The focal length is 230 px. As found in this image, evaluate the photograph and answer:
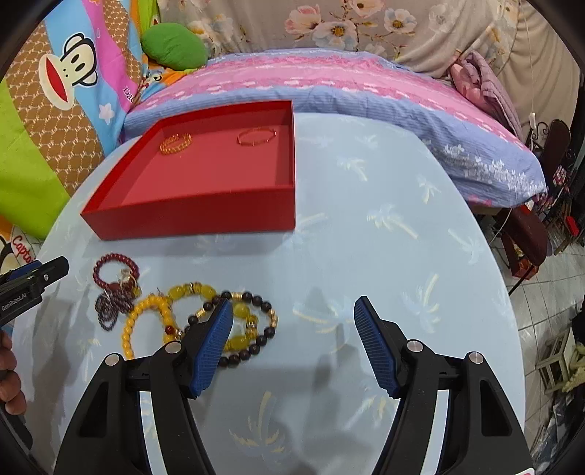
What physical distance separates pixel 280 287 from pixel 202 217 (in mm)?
89

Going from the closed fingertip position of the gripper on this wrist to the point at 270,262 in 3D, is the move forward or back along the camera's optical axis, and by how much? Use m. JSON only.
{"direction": "forward", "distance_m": 0.058}

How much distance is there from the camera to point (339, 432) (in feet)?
0.354

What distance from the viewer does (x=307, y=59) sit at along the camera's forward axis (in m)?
0.711

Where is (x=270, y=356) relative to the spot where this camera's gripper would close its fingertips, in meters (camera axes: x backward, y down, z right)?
(-0.014, 0.039, -0.017)

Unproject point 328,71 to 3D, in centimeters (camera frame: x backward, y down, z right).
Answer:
(-54.2, -53.7, 10.6)

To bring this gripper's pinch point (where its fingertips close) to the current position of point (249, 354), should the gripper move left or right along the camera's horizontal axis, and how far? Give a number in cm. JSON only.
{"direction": "left", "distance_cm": 3.1}

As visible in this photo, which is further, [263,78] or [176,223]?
[263,78]

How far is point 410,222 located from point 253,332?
0.182m

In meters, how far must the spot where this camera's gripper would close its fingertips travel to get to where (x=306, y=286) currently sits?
0.046

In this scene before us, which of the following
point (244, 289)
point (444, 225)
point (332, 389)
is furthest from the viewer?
point (444, 225)

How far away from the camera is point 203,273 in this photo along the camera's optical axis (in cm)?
18.2

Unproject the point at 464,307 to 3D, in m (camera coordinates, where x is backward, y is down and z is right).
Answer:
(-0.154, 0.054, 0.152)

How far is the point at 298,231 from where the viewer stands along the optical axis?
206mm

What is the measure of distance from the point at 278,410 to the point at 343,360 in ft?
0.186

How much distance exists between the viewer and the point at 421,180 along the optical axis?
0.256 metres

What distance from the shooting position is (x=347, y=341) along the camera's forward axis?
5.80 inches

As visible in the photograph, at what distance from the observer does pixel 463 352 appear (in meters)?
0.131

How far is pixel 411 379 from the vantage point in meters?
0.057

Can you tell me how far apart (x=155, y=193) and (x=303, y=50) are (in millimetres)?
1068

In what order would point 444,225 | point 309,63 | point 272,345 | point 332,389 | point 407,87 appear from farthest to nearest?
point 309,63 > point 407,87 > point 444,225 > point 272,345 > point 332,389

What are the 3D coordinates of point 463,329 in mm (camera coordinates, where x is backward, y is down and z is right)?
(-142, 71, 143)

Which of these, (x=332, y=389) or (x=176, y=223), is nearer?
(x=332, y=389)

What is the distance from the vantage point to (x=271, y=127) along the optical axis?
1.118 feet

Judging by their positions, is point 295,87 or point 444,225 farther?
point 295,87

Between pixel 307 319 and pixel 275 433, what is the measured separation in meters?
0.087

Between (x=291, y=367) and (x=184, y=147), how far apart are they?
351 millimetres
